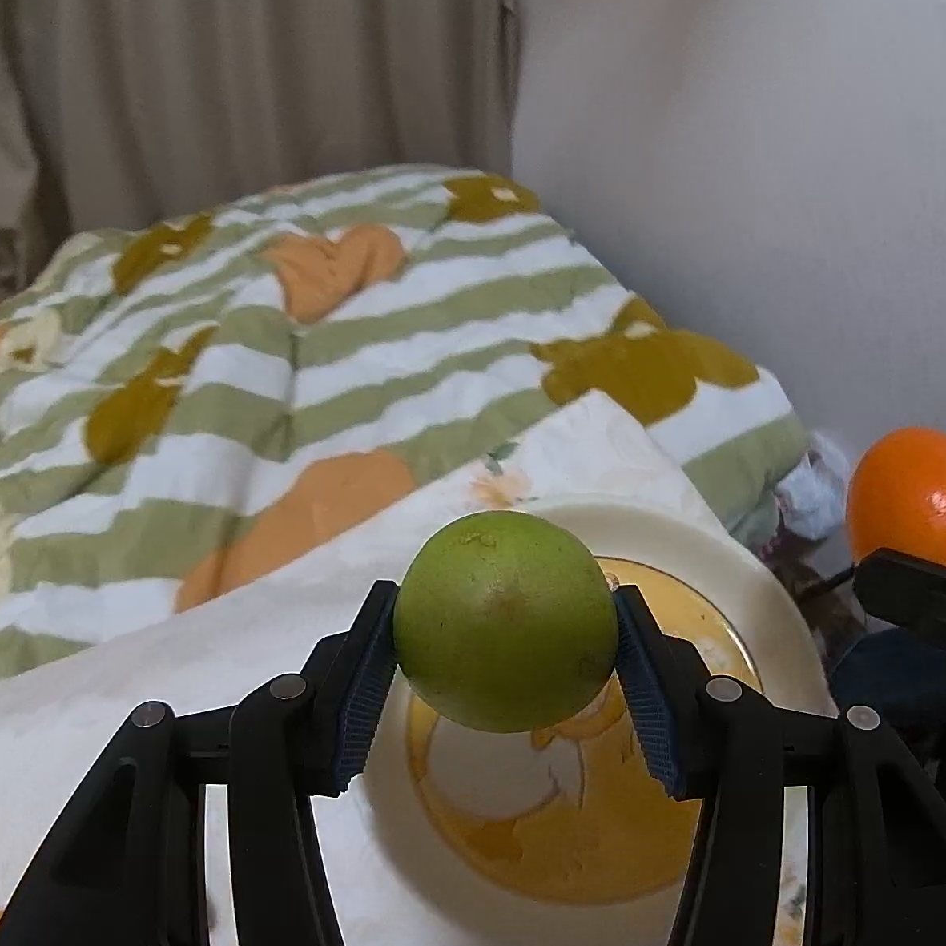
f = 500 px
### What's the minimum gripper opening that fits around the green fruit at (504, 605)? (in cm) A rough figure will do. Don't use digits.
Five centimetres

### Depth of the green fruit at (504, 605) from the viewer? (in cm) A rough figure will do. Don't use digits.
Nine centimetres

